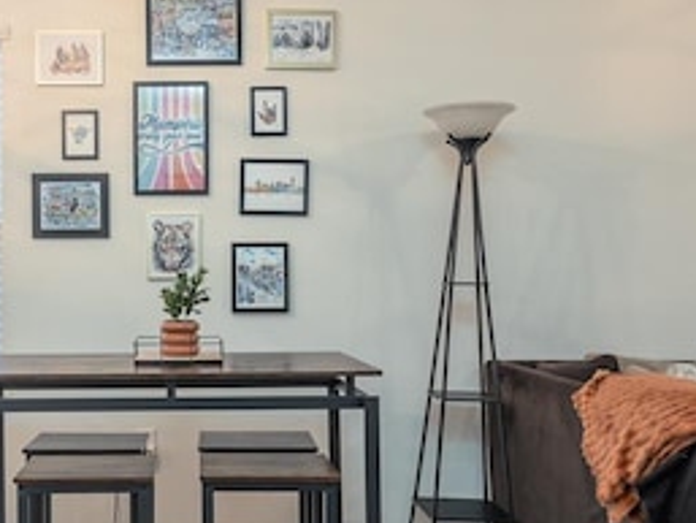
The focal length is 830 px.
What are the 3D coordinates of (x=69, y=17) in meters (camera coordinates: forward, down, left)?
(3.37, -0.99, 1.15)

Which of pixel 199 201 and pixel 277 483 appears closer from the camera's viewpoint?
pixel 277 483

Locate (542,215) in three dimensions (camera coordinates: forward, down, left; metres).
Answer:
(3.72, -0.17, -0.77)

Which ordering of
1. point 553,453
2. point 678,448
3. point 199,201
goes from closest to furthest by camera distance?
1. point 678,448
2. point 553,453
3. point 199,201

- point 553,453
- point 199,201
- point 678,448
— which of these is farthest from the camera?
point 199,201

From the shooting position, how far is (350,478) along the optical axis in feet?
11.4

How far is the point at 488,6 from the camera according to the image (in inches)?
148

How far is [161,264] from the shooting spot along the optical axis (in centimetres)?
337

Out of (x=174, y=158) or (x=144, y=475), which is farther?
(x=174, y=158)

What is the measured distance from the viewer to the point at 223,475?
7.09 feet

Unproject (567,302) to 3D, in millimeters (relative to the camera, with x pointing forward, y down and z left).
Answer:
(3735, 188, -885)

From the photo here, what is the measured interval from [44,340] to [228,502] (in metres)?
1.03

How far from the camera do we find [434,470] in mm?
3537

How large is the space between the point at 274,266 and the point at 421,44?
1.10m

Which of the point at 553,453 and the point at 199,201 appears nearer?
the point at 553,453

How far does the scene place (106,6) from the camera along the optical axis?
134 inches

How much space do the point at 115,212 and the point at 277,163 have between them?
0.70 meters

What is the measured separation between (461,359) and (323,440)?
2.21 ft

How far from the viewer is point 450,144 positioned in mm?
3617

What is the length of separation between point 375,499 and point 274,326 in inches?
52.6

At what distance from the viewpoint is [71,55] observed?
335 cm

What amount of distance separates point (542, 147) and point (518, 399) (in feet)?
3.67

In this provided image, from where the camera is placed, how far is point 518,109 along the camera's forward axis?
3.74m
